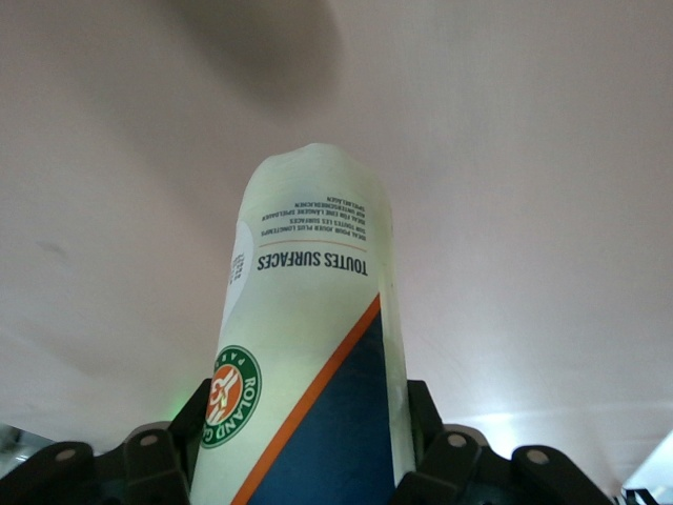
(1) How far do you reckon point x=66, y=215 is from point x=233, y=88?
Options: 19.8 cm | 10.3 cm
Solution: 19.8 cm
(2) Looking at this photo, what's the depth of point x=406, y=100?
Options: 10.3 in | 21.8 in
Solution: 10.3 in
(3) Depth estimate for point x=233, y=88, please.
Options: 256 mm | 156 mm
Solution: 256 mm
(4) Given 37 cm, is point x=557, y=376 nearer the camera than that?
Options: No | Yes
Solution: No
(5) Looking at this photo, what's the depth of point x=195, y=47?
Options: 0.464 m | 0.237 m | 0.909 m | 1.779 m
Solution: 0.237 m
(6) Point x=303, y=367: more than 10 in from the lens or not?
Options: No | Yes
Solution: No
